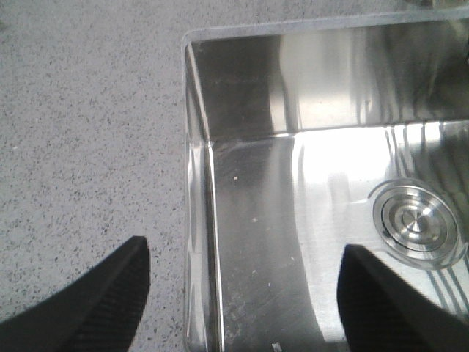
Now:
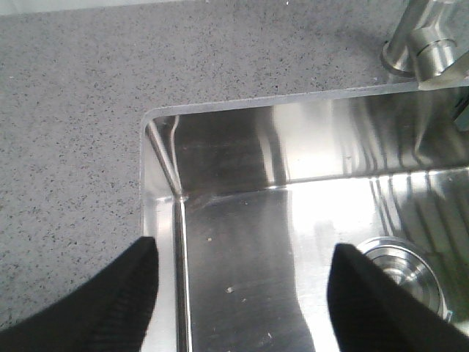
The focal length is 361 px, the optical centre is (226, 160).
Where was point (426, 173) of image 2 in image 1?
[440, 123]
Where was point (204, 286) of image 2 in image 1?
[229, 214]
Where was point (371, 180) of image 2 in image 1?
[386, 129]
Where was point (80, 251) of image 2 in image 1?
[132, 131]
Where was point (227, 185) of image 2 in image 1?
[251, 128]
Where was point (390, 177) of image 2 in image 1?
[405, 127]
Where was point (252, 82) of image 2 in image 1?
[281, 10]
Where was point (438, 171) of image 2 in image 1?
[452, 122]
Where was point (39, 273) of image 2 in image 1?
[96, 147]
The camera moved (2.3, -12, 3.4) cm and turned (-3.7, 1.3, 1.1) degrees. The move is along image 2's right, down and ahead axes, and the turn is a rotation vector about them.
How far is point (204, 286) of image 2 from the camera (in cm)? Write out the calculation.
Match in image 1: (229, 214)
Lens distortion: small
With the camera's turn undone = (229, 214) rotated by (3.7, -1.3, -1.1) degrees = (222, 190)
Disparity in y = 190 - 286 = -96 px
Pixels from centre = 190 - 160 = 30 px
Depth = (focal length * move down - pixels from centre * move ahead) / disparity = (361 * (-12) - 30 * 3.4) / (-96) = (-4332 - 102) / (-96) = -4434 / (-96) = 46.2 cm
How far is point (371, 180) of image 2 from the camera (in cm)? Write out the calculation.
Match in image 1: (386, 129)
Lens distortion: small
With the camera's turn undone = (386, 129) rotated by (3.7, -1.3, -1.1) degrees = (377, 103)
Disparity in y = 103 - 180 = -77 px
Pixels from centre = 103 - 160 = -57 px
Depth = (focal length * move down - pixels from centre * move ahead) / disparity = (361 * (-12) - (-57) * 3.4) / (-77) = (-4332 - (-193.8)) / (-77) = -4138.2 / (-77) = 53.7 cm
